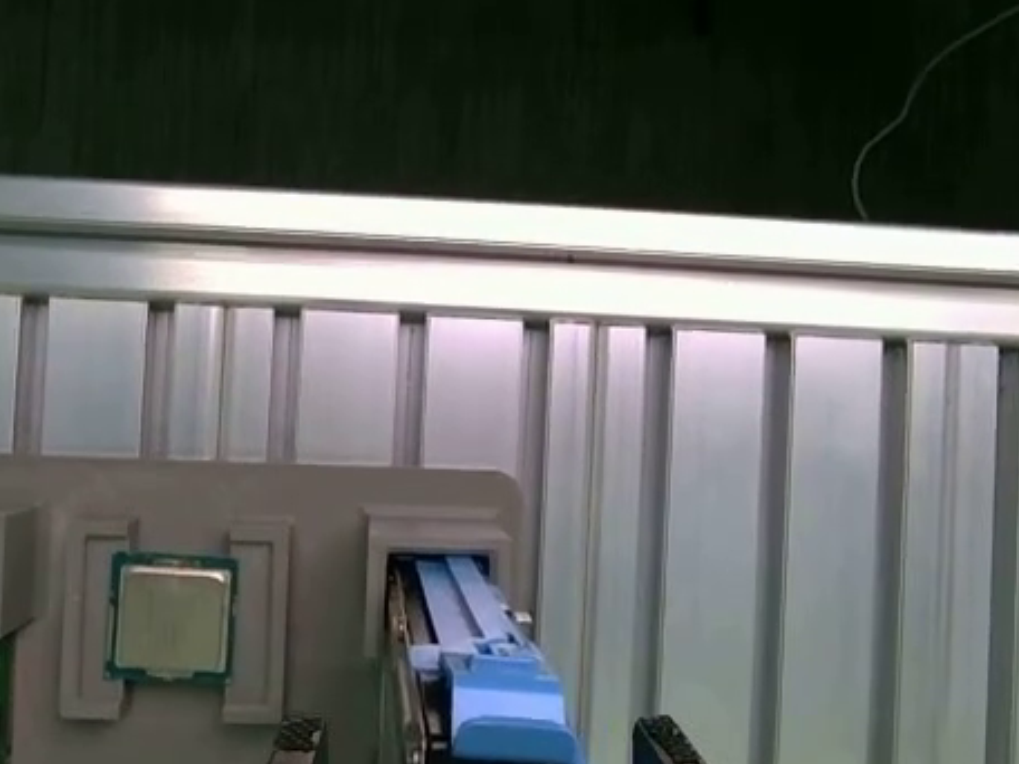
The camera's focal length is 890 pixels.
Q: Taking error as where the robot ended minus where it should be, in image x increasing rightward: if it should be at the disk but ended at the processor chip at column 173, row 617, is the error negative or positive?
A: Negative.
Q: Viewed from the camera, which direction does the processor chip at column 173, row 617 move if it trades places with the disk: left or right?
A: Right.
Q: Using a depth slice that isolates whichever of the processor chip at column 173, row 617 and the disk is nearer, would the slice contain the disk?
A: Yes.
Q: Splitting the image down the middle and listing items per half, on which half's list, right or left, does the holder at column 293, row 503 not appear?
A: Right.
